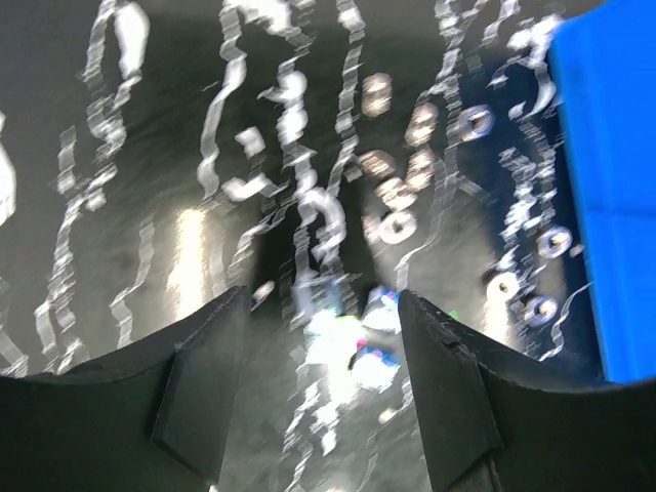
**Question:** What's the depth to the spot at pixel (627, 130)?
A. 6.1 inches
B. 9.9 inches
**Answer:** A

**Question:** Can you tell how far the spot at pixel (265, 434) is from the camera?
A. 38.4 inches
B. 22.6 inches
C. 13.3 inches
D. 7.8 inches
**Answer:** D

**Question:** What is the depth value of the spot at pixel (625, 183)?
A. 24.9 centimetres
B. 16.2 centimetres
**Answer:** B

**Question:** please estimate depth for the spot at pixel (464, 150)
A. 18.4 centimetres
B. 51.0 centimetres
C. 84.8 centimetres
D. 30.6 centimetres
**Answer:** A

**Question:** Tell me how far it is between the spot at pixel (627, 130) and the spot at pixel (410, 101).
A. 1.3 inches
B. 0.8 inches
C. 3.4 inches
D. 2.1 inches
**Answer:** C

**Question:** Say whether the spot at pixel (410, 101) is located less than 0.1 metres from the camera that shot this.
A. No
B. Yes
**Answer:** A

